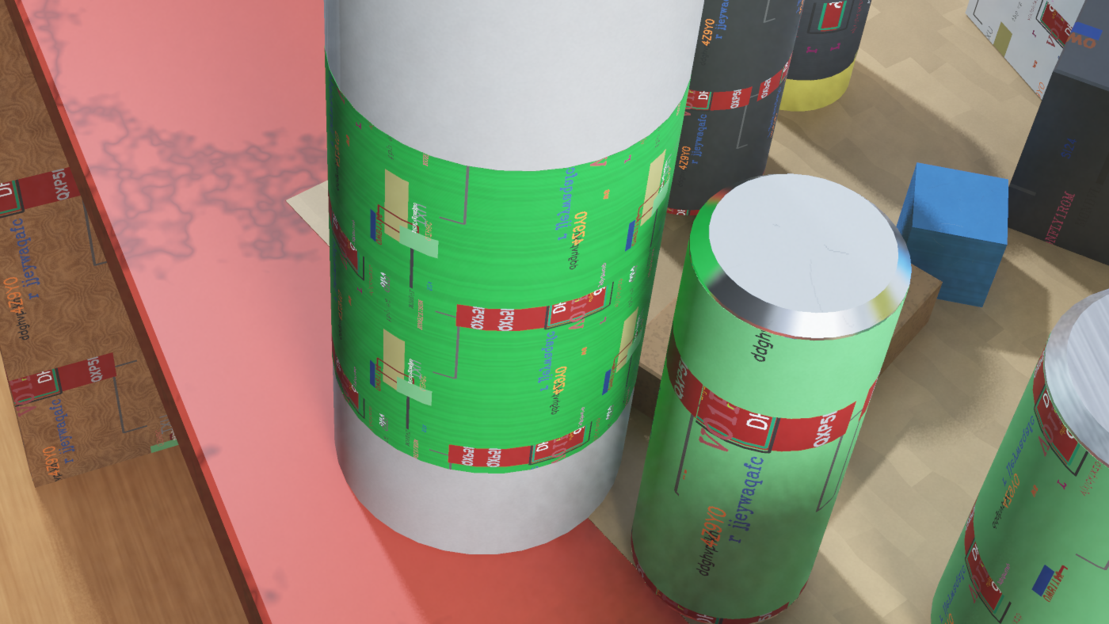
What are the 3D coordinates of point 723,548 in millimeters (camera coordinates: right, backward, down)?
(45, -470, 63)

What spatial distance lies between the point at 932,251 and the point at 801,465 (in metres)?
0.159

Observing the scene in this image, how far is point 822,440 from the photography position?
437mm

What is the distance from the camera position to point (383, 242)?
1.403 feet

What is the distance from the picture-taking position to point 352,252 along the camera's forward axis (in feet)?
1.455

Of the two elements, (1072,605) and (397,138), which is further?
(1072,605)

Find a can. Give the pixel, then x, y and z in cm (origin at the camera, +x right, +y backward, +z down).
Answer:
(764, 392), at (5.0, -42.0, 1.9)

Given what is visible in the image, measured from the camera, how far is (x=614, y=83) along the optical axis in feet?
1.260

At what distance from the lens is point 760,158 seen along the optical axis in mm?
598

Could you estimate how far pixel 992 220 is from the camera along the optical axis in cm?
57.6

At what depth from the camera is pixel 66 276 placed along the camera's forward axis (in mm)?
1366

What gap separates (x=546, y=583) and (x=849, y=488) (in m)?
0.100

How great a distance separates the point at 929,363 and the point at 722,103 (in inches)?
4.24

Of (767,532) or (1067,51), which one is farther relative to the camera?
(1067,51)

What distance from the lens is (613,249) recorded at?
1.408 feet

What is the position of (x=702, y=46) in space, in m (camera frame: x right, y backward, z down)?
(0.045, -0.545, -0.082)

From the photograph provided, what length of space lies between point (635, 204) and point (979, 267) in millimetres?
196
